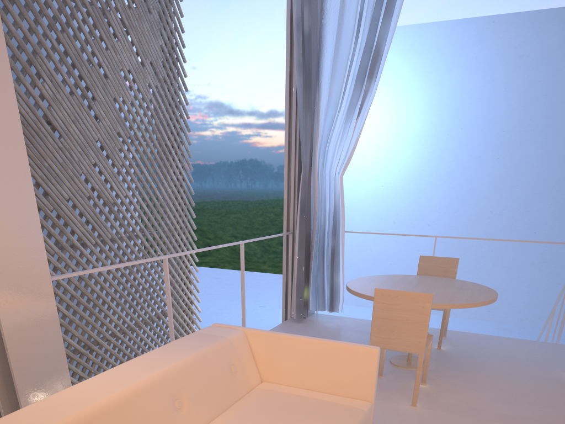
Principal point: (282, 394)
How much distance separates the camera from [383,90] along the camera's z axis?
7.45m

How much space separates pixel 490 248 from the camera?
7.66m

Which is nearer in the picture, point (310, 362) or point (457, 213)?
point (310, 362)

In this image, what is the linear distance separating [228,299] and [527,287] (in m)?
5.53

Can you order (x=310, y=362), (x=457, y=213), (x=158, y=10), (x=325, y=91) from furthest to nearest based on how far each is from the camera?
(x=457, y=213) → (x=158, y=10) → (x=325, y=91) → (x=310, y=362)

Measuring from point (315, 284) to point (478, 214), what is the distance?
6263 mm

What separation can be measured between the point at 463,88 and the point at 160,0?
5.20 metres

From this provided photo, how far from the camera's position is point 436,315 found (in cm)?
843

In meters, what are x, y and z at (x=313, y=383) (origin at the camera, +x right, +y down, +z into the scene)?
(0.08, -0.03, 1.25)

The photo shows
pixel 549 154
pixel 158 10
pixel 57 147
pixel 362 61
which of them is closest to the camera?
pixel 362 61

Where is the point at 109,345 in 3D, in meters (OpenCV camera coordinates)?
(-1.47, -0.41, 3.85)

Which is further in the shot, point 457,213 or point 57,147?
point 457,213

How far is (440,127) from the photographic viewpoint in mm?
7318

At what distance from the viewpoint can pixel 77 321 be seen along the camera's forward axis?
133 inches

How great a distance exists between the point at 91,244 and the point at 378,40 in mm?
2369

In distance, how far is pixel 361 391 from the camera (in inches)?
47.3

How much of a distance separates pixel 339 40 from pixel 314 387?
73.3 inches

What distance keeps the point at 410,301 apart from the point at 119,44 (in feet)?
11.1

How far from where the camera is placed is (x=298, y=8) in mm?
1942

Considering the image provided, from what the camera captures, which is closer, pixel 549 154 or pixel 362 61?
pixel 362 61

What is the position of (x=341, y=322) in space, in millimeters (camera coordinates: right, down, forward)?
(345, -426, 2669)

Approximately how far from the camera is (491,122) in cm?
702

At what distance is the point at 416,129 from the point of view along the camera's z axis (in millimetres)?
7458
